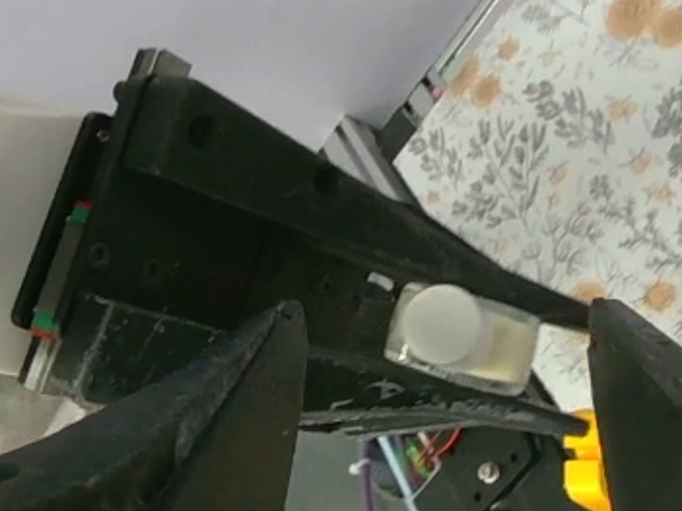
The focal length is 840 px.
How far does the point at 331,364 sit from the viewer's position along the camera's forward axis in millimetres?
198

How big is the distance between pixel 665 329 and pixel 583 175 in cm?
13.2

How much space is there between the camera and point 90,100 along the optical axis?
0.737 m

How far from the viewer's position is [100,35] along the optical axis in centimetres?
70.3

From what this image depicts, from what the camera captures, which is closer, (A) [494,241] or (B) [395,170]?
(A) [494,241]

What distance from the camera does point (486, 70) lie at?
68.5 cm

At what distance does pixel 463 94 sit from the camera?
0.701 metres

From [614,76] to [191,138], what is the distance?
0.461m

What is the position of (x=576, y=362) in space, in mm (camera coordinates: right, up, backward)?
(155, -70, -540)

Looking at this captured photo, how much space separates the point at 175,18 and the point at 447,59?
9.45 inches

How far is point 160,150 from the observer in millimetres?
179

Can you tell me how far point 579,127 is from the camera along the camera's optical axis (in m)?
0.589

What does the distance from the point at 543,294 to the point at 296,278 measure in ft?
0.211

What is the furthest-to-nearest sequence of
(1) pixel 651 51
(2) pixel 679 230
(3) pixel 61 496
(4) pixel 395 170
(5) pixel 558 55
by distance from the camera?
(4) pixel 395 170 → (5) pixel 558 55 → (1) pixel 651 51 → (2) pixel 679 230 → (3) pixel 61 496

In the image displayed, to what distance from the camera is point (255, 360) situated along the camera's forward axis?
0.384ft

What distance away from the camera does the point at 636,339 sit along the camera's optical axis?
117mm

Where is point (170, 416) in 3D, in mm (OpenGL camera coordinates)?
(-18, -18, -96)

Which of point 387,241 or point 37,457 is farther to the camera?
point 387,241

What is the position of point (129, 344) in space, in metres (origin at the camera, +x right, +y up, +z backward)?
(-0.042, -0.018, -0.179)

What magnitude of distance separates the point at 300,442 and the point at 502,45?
38.1cm

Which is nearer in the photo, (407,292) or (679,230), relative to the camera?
(407,292)

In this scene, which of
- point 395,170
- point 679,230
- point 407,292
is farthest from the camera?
point 395,170
